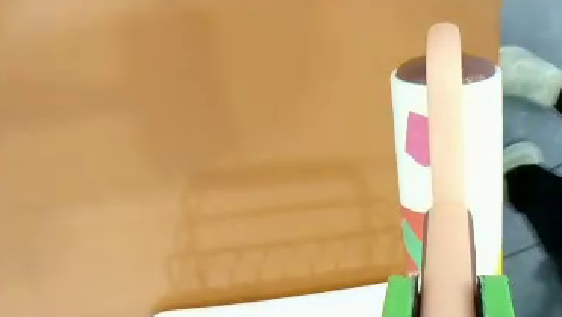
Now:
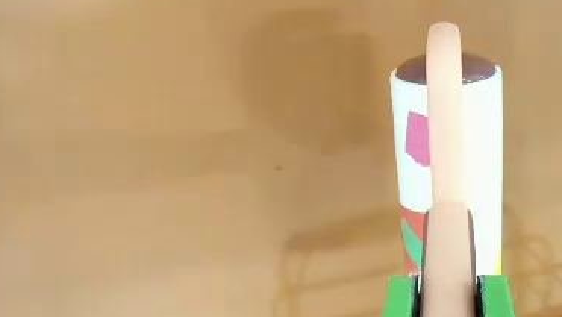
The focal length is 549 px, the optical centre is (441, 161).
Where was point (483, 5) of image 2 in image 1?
[336, 17]
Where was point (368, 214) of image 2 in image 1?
[250, 165]
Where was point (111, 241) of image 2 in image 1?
[67, 170]
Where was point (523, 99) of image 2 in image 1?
[365, 88]
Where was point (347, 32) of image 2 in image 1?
[240, 31]
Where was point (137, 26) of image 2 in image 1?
[103, 16]
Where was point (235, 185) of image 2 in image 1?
[158, 134]
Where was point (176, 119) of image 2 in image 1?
[122, 82]
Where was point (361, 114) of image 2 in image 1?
[247, 90]
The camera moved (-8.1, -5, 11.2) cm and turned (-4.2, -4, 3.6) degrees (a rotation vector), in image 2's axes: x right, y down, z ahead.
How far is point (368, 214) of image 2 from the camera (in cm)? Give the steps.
Match in image 1: (250, 165)
Lens distortion: too large to triangulate
Depth by eye ≈ 31.6 cm
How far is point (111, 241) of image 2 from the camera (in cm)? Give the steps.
Match in image 1: (67, 170)
Lens distortion: too large to triangulate
Depth by eye ≈ 28.0 cm
